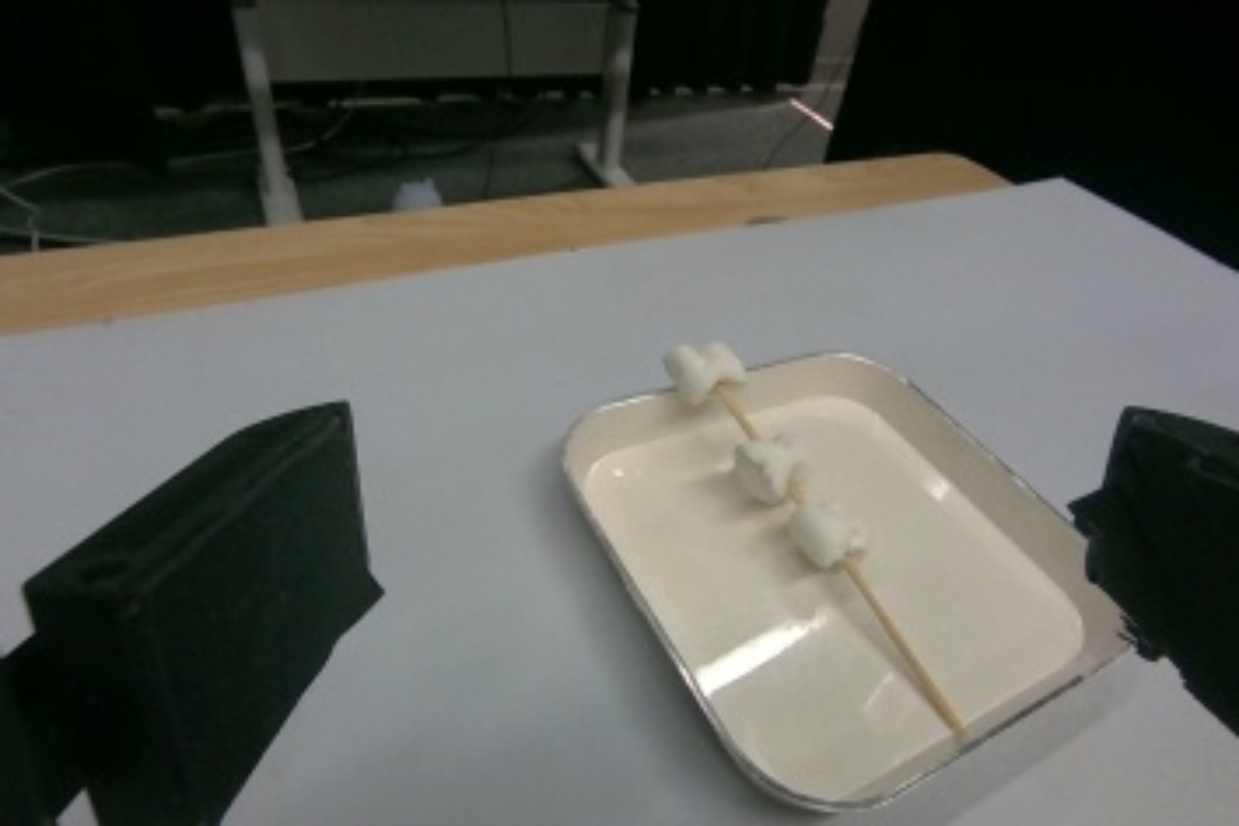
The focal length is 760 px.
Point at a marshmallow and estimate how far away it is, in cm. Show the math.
Pixel: (831, 537)
Edges: (799, 505), (849, 555)
Size in the image = √((849 − 799)² + (555 − 505)²) = 71 px
Real size ≈ 2.2 cm
Depth = focal length × real size / size in the image = 760 × 2.2 / 71 = 23.5 cm
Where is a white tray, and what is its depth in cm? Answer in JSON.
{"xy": [831, 729], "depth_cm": 20.8}
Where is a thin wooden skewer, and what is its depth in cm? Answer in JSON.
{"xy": [946, 712], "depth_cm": 21.4}
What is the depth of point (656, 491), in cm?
26.5
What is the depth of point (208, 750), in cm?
6.2
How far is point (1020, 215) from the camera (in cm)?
49.3
